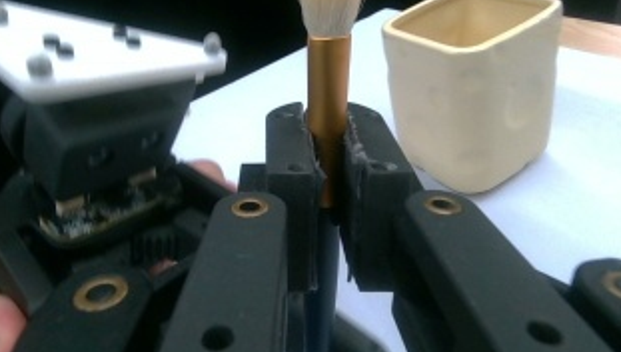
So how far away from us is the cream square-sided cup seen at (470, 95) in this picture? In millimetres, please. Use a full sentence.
The z-distance from the camera to the cream square-sided cup seen at (470, 95) is 244 millimetres.

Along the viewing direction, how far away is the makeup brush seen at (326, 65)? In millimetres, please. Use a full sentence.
Measured from the camera, the makeup brush seen at (326, 65) is 93 millimetres away.

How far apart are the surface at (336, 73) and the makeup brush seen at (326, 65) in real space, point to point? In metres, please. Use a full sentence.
The distance of the surface at (336, 73) from the makeup brush seen at (326, 65) is about 0.003 metres.

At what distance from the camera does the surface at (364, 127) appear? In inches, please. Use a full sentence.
In camera coordinates, the surface at (364, 127) has a depth of 3.8 inches.

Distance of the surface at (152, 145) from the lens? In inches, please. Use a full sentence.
Looking through the camera, the surface at (152, 145) is about 5.4 inches away.

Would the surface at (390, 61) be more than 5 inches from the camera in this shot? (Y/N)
Y.

